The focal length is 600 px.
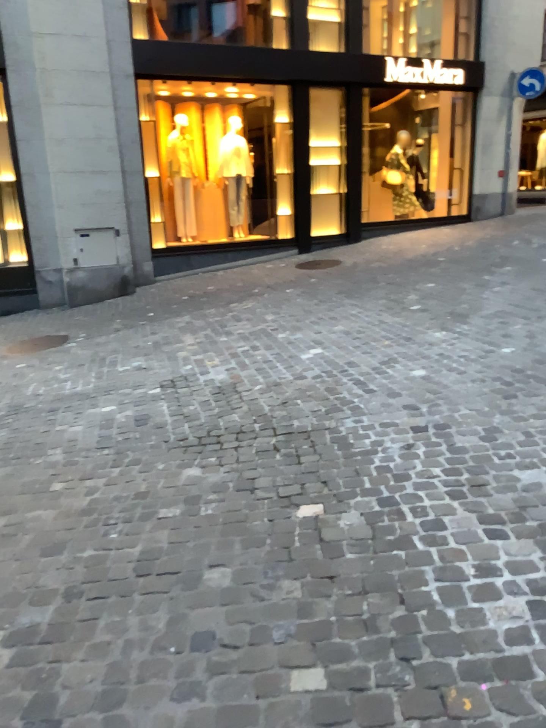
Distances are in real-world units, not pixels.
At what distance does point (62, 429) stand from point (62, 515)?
1.30 meters

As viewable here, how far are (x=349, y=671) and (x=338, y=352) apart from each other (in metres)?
3.33

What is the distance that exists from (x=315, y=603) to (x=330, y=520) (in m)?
0.53

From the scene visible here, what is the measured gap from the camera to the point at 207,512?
2.59 meters

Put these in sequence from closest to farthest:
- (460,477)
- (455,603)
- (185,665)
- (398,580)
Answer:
(185,665), (455,603), (398,580), (460,477)

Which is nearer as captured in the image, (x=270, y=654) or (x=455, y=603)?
(x=270, y=654)

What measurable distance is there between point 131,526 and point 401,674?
1343mm

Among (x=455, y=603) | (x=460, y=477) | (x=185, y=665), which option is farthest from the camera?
(x=460, y=477)

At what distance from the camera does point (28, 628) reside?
76.3 inches

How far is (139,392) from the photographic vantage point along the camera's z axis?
4.48 metres

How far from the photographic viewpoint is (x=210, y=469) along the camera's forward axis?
119 inches

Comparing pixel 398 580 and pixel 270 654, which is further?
pixel 398 580

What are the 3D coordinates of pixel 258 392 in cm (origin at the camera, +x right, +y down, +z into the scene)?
(-9, 25, 412)

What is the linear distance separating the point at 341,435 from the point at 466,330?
2130 millimetres

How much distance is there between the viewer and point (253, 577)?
2076 mm

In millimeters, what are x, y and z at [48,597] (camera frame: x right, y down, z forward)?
(-780, 842, 2096)

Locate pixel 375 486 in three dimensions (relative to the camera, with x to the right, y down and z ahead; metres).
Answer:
(0.46, 0.57, 2.64)

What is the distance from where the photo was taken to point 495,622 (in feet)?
5.65

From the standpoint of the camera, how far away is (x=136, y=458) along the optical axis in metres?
3.30

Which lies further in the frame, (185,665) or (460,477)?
(460,477)

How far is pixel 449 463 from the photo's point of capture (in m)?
2.75

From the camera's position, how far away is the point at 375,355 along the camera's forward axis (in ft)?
15.1

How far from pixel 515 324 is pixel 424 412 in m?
1.90
